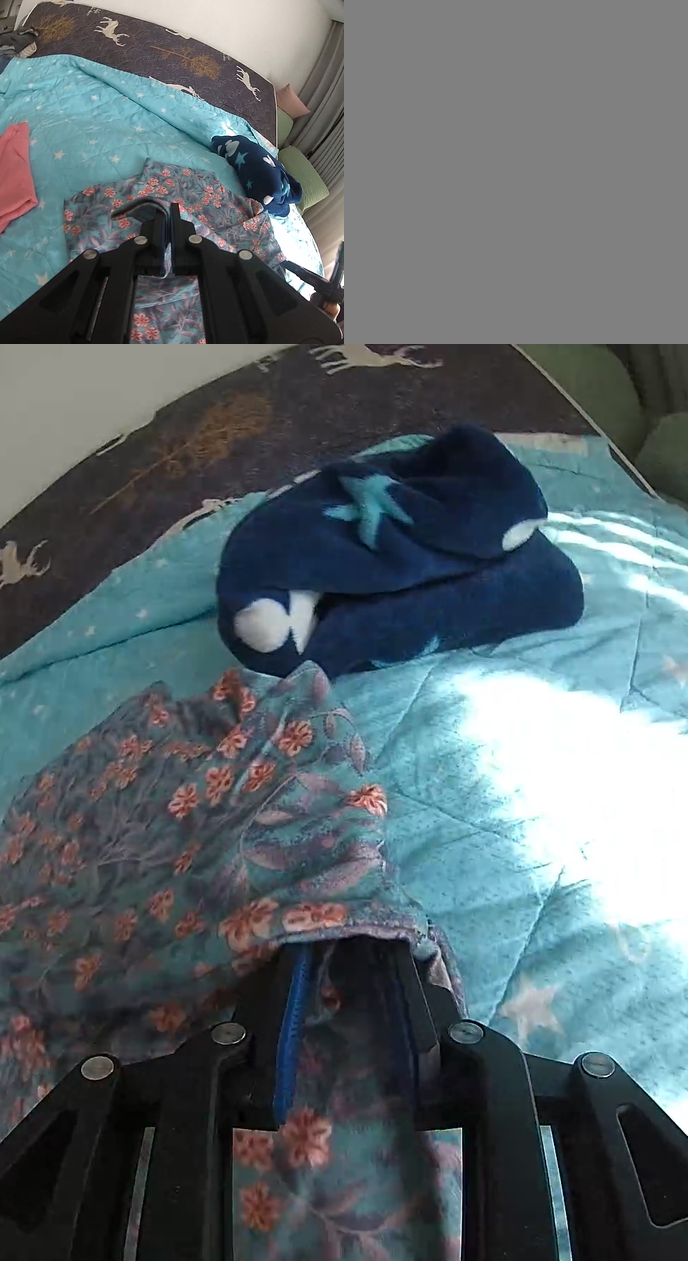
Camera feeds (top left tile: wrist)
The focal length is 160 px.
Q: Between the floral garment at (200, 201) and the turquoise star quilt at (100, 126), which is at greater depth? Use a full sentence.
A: Between the floral garment at (200, 201) and the turquoise star quilt at (100, 126), the object deeper in the scene is the turquoise star quilt.
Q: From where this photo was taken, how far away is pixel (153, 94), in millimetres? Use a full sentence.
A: From where the picture was taken, pixel (153, 94) is about 588 millimetres away.
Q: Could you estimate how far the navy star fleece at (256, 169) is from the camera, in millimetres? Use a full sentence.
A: Along the camera's viewing axis, the navy star fleece at (256, 169) is 386 millimetres out.
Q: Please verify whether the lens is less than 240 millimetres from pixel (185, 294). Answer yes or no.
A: yes
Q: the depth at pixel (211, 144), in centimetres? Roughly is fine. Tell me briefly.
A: In camera coordinates, pixel (211, 144) has a depth of 64 centimetres.
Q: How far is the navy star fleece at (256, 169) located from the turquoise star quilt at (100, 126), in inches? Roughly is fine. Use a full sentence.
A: The distance separating the navy star fleece at (256, 169) and the turquoise star quilt at (100, 126) is roughly 17 inches.
